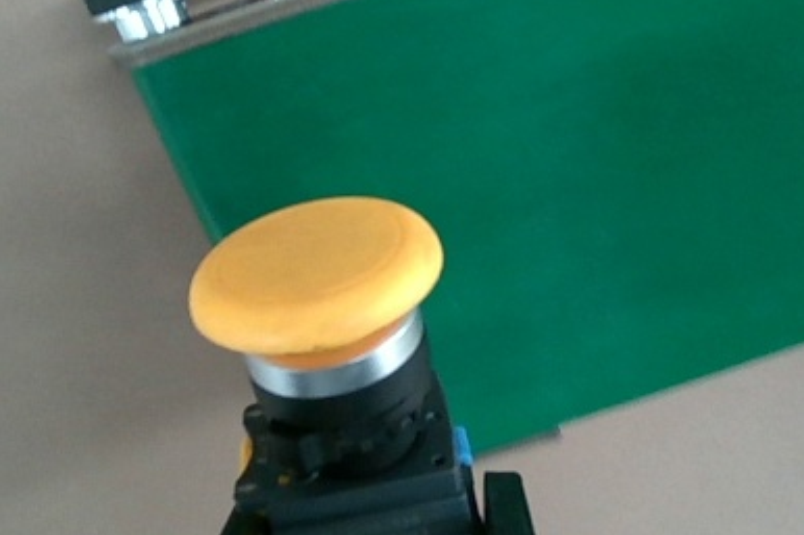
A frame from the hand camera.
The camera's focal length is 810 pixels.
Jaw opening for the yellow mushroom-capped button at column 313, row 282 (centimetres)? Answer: That'd be about 3.9 cm.
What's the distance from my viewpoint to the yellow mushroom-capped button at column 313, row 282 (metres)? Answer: Roughly 0.121 m.
